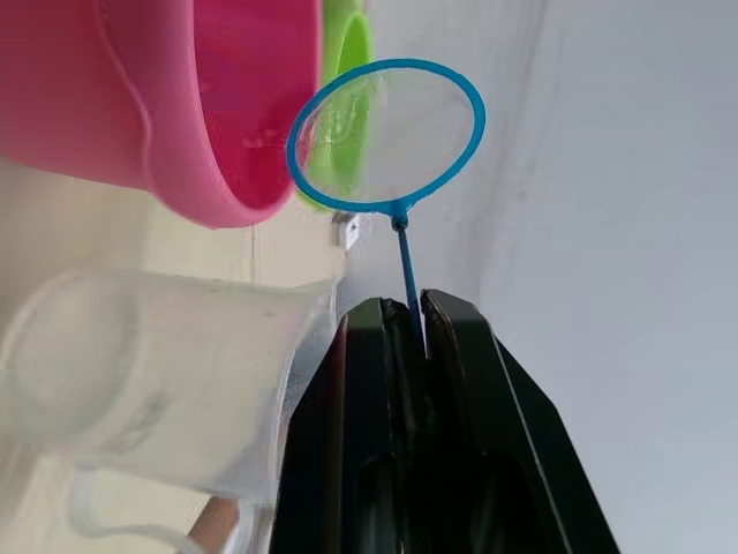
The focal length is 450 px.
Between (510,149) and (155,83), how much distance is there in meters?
0.594

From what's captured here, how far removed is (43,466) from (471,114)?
0.223m

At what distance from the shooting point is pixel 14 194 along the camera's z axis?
0.155 m

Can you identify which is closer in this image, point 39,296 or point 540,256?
point 39,296

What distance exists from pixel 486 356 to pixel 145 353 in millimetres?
149

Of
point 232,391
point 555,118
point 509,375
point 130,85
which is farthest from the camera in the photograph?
point 555,118

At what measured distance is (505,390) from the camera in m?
0.063

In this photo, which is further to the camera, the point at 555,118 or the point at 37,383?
the point at 555,118

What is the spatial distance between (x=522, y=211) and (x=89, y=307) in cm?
59.3

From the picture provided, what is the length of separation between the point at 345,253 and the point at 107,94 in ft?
1.796

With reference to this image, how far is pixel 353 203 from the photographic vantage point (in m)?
0.153

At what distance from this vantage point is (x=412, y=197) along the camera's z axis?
15.0 centimetres

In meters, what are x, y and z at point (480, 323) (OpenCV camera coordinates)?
(0.018, 0.008, 0.072)

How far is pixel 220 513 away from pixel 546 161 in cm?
56.7

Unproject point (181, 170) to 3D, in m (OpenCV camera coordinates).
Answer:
(-0.052, -0.029, 0.124)

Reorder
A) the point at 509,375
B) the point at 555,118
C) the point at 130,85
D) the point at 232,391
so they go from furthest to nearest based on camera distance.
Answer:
the point at 555,118
the point at 232,391
the point at 130,85
the point at 509,375

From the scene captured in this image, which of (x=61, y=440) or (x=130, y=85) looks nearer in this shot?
(x=130, y=85)

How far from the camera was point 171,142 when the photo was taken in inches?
4.59

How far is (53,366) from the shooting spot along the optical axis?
0.570ft

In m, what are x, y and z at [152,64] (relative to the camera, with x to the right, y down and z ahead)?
(-0.049, -0.048, 0.102)

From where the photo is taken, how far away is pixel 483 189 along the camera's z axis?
0.659 meters

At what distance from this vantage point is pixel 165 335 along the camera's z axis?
0.568 feet

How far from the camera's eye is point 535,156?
62.3cm
